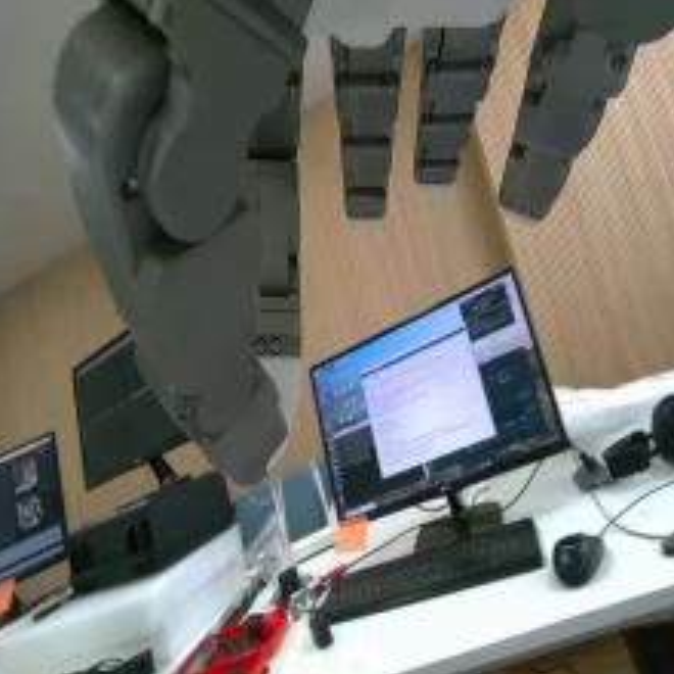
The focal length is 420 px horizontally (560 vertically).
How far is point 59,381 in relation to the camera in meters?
3.332

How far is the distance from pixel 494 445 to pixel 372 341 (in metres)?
0.335

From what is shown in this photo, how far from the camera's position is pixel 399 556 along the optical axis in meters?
0.949

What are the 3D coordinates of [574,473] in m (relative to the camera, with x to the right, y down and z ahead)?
(0.551, 0.239, 0.968)

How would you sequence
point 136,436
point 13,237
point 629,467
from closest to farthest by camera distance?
1. point 629,467
2. point 136,436
3. point 13,237

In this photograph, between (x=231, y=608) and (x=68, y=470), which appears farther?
(x=68, y=470)

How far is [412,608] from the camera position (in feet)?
2.391

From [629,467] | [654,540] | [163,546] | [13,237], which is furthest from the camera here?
[13,237]

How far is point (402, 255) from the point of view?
260.8cm

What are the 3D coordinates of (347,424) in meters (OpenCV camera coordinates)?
(0.026, 0.162, 1.040)

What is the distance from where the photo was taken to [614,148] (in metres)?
2.211

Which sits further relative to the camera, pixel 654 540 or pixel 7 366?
pixel 7 366

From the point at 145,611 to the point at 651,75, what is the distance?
113.56 inches

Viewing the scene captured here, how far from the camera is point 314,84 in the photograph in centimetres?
283.8

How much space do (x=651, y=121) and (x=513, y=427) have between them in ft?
6.813

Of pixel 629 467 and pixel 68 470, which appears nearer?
pixel 629 467

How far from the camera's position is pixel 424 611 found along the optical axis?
70.5 centimetres

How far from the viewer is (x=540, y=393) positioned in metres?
0.885

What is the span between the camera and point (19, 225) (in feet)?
9.840

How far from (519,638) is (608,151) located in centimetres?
230.9

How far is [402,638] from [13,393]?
12.866 feet

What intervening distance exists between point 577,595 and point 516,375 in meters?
0.395

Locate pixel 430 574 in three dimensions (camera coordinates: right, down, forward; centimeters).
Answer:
(17.3, 33.2, 77.8)
